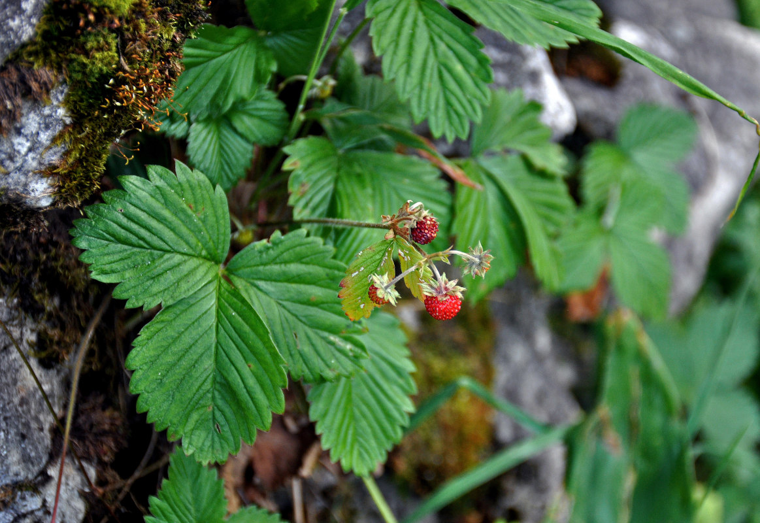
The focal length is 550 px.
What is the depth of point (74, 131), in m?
0.182
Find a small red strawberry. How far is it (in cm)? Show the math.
Location: (442, 297)
Edge pixels: (434, 267), (448, 318)
Span in the image = sqrt((448 - 434)**2 + (318 - 267)**2) = 53 px
Real span ~ 1.6 cm
Distance from the camera = focal length * real span / span in the image = 550 * 1.6 / 53 = 16.6 cm
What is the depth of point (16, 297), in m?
0.194
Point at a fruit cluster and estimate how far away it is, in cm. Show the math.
Location: (430, 280)
Edge pixels: (391, 216), (457, 312)
Span in the image = sqrt((457 - 391)**2 + (312 - 216)**2) = 116 px
Real span ~ 3.6 cm
Distance from the camera = focal length * real span / span in the image = 550 * 3.6 / 116 = 17.1 cm
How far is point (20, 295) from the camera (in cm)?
19.5
